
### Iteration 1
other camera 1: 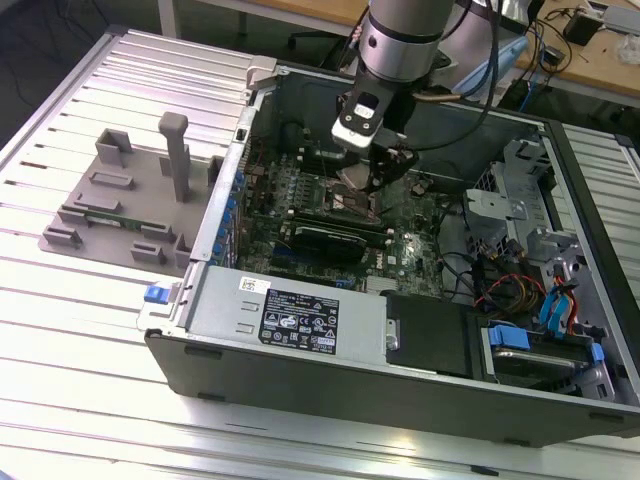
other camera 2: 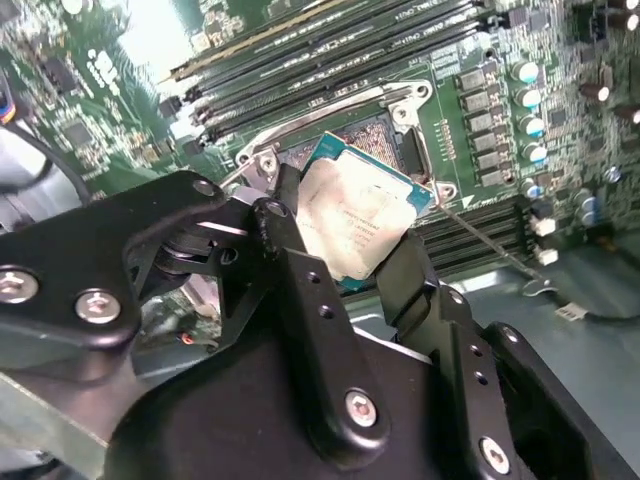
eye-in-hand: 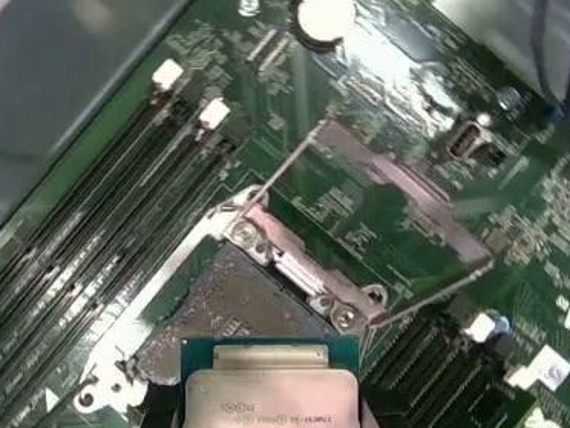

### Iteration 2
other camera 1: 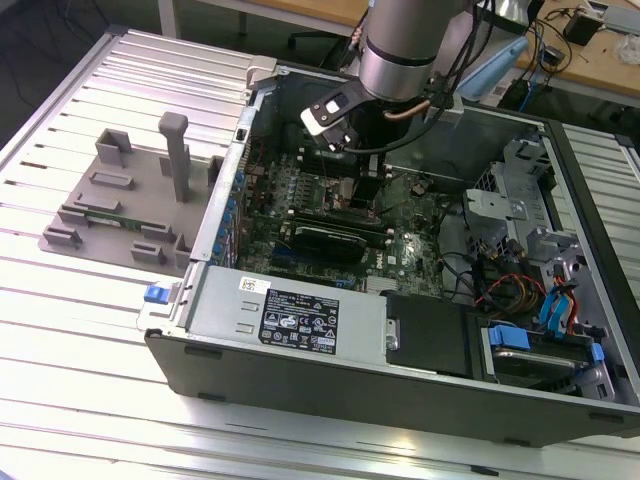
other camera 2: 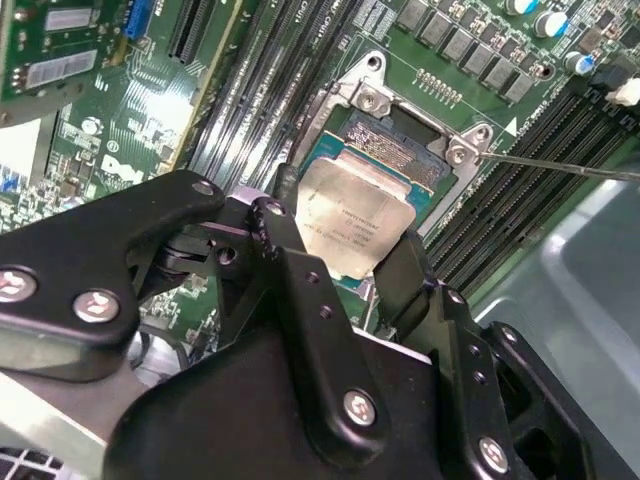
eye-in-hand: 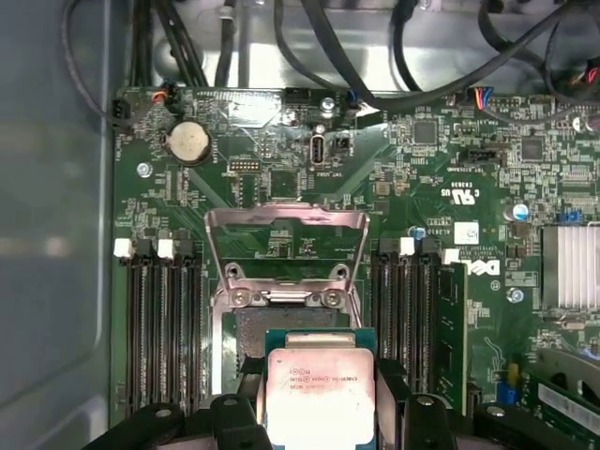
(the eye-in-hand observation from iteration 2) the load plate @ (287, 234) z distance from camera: 194 mm
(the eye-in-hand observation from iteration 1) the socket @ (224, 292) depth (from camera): 217 mm
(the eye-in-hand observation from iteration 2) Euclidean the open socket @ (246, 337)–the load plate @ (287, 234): 57 mm
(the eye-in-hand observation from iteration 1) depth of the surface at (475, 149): 227 mm
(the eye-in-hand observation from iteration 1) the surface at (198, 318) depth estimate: 217 mm
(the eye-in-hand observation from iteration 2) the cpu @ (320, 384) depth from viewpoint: 148 mm
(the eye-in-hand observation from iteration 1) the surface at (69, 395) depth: 215 mm
